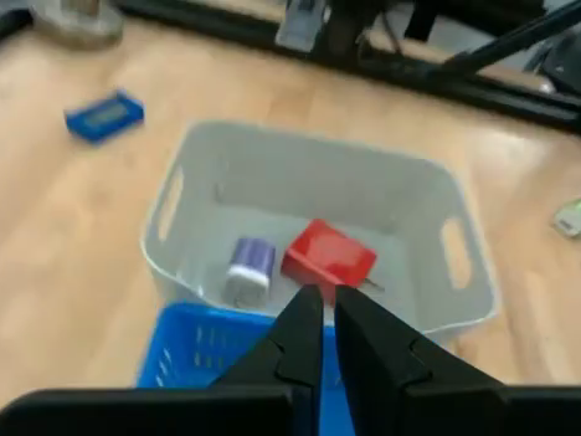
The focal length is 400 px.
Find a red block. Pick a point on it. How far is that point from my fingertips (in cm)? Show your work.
Where the fingertips would meet: at (326, 298), depth ≈ 11.0 cm
Red block: at (328, 258), depth ≈ 28.4 cm
Ahead = object depth - fingertip depth = 28.4 - 11.0 = 17.4 cm
Right of the fingertips ≈ 1.8 cm
Down from the fingertips ≈ 0.3 cm
Total distance = √(ahead² + right² + down²) = √(17.4² + 1.8² + 0.3²) = 17.5 cm
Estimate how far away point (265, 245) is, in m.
0.28
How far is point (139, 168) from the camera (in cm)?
34.9
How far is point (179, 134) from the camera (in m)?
0.39
